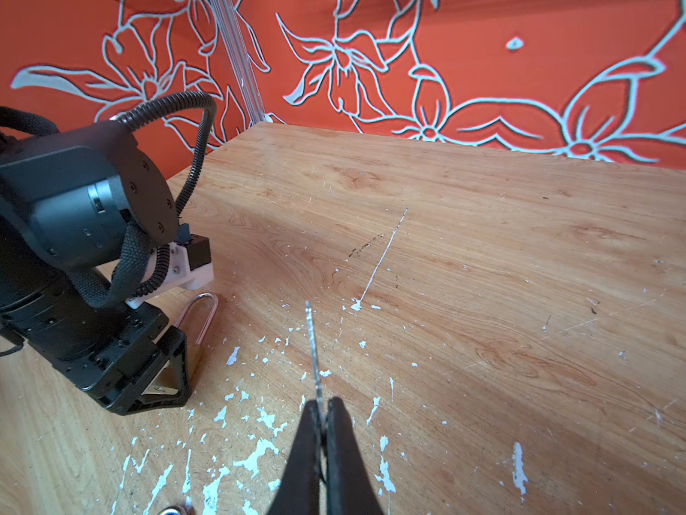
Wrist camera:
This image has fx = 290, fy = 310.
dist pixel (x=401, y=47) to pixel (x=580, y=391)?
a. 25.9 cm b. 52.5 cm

b. 52.5 cm

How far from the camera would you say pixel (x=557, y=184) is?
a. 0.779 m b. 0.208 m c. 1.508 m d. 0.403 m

d. 0.403 m

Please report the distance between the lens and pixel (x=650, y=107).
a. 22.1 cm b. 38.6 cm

b. 38.6 cm

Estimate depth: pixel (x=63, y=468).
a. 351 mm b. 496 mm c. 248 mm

c. 248 mm

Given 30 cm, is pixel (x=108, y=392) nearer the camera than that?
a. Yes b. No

a. Yes

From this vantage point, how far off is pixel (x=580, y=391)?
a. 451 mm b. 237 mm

b. 237 mm

